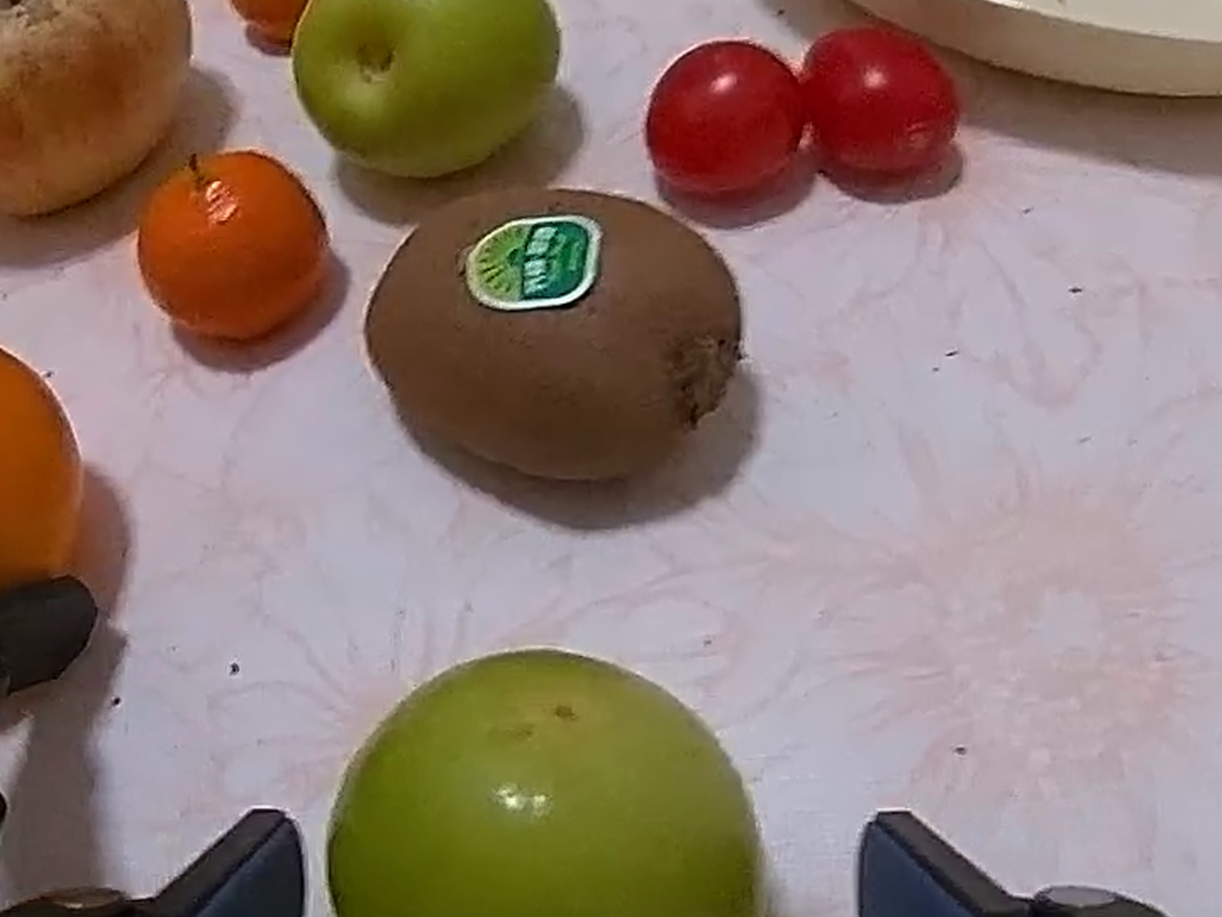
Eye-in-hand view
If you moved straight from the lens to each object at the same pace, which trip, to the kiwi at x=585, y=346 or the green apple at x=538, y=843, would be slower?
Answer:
the kiwi
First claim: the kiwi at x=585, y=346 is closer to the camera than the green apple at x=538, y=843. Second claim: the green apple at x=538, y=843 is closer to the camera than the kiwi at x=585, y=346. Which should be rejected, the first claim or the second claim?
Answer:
the first claim
